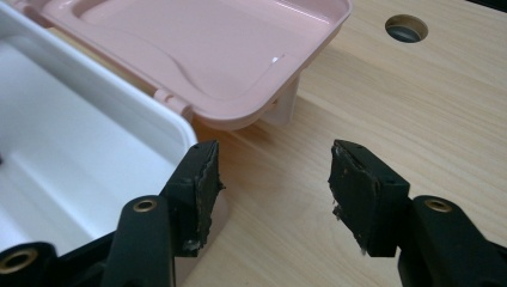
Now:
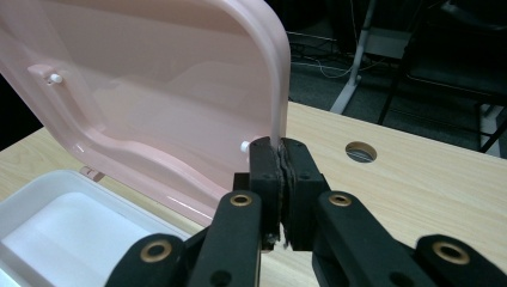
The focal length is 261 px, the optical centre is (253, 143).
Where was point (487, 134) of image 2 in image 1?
out of view
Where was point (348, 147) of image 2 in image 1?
[390, 22]
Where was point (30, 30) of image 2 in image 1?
out of view
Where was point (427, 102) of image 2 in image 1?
out of view
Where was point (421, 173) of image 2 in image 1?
[484, 61]
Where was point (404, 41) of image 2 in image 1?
out of view
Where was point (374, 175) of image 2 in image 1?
[416, 58]
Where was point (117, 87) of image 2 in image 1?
out of view
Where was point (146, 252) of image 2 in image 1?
on the gripper
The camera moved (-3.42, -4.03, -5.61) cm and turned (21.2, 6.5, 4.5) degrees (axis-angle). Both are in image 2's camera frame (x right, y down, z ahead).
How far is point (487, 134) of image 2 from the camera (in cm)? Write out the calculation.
In image 1: out of view, so can't triangulate
Estimated depth ≈ 129.7 cm
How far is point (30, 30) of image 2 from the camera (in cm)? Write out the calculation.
In image 1: out of view, so can't triangulate
Estimated depth ≈ 17.4 cm
